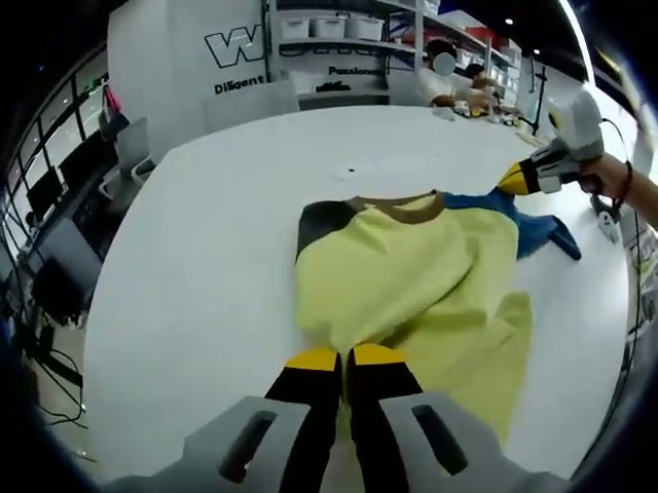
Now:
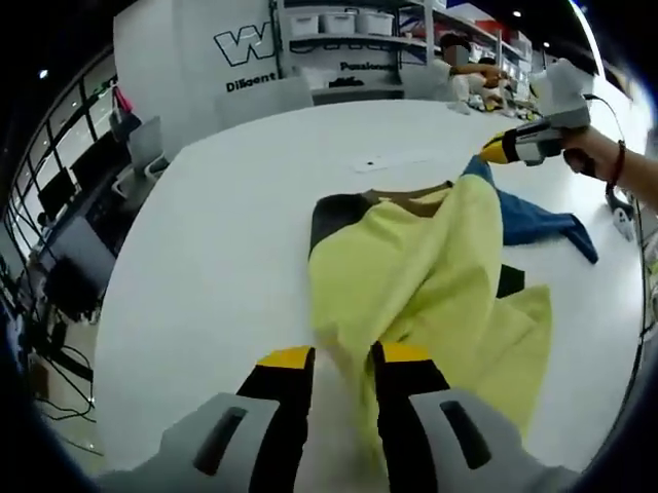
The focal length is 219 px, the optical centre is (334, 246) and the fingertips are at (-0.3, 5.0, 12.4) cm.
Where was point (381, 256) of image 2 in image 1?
[367, 261]
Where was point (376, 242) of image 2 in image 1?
[361, 248]
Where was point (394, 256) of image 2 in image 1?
[379, 261]
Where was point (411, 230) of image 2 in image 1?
[395, 236]
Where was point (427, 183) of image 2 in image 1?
[408, 190]
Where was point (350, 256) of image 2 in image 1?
[333, 261]
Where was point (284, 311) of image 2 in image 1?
[272, 314]
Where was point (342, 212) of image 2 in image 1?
[329, 218]
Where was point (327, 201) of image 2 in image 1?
[314, 208]
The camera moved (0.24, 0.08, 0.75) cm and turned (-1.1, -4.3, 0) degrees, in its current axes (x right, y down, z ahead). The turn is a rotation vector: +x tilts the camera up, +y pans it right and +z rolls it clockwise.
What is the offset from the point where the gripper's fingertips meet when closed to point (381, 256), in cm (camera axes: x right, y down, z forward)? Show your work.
Same point in image 1: (367, 261)
Lens distortion: small
Without the rotation = (367, 261) rotated by (1.1, 4.3, 0) degrees = (384, 257)
Disparity in x = 384 − 381 = 3 px, too small to triangulate
Depth ≈ 19.4 cm
Right of the camera = (x − centre x) × depth ÷ focal length = (381 − 334) × 19.4 ÷ 219 = 4.2 cm
Down from the camera = (y − centre y) × depth ÷ focal length = (256 − 246) × 19.4 ÷ 219 = 0.9 cm
From the fingertips = (right, down, depth) − fingertips = (4.2, 0.9, 19.4) − (-0.3, 5.0, 12.4) = (4.5, -4.1, 7.0) cm
Between the fingers? no
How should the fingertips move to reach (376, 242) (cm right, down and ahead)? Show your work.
Same point in image 1: (361, 248)
Lens distortion: small
Without the rotation = (361, 248) rotated by (1.1, 4.3, 0) degrees = (378, 244)
Disparity in x = 378 − 376 = 2 px, too small to triangulate
Depth ≈ 20.4 cm
Right of the camera = (x − centre x) × depth ÷ focal length = (376 − 334) × 20.4 ÷ 219 = 3.9 cm
Down from the camera = (y − centre y) × depth ÷ focal length = (242 − 246) × 20.4 ÷ 219 = -0.4 cm
From the fingertips = (right, down, depth) − fingertips = (3.9, -0.4, 20.4) − (-0.3, 5.0, 12.4) = (4.2, -5.4, 8.0) cm
Between the fingers? no
